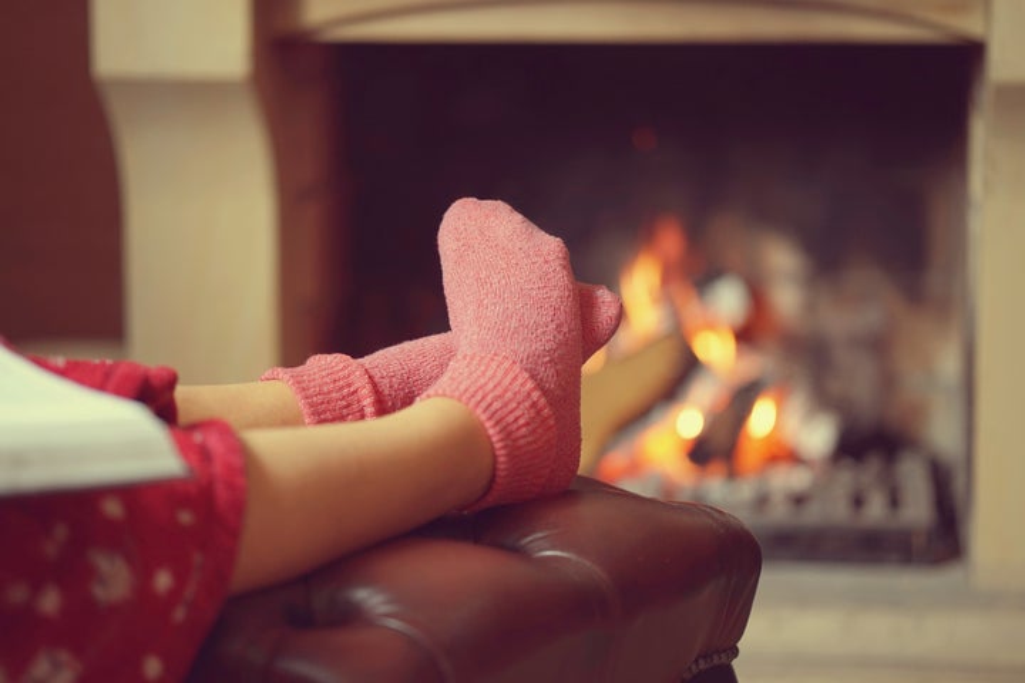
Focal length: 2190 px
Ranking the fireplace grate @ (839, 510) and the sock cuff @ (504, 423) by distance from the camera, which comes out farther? the fireplace grate
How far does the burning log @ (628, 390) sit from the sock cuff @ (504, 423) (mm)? around 1228 millimeters
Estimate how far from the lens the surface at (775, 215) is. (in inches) around 116.3 inches
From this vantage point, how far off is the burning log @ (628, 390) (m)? around 2.869 meters
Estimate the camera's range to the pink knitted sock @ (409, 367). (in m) around 1.806 meters
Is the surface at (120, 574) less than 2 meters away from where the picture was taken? yes
